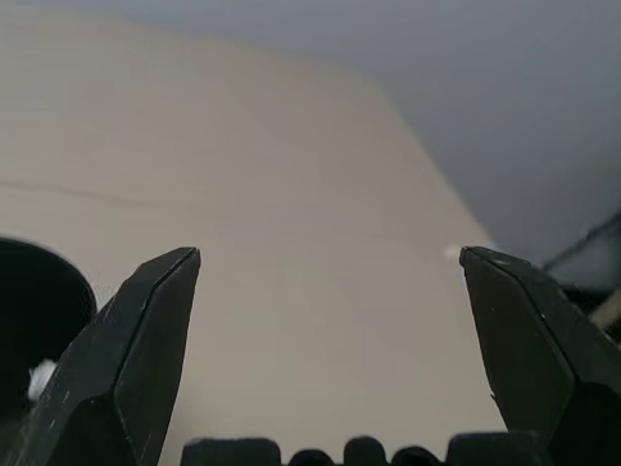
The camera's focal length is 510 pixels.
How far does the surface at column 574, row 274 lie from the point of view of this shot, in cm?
Roughly 193.4 cm.

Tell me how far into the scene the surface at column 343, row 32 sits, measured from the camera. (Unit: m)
The depth is 1.366 m.

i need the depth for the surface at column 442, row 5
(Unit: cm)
Maybe 136.3 cm.

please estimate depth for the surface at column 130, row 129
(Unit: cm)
I'd estimate 54.1 cm.

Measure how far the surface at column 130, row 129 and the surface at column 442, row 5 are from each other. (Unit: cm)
Around 110.4 cm, point to point.

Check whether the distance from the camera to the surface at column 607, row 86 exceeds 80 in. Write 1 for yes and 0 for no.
0

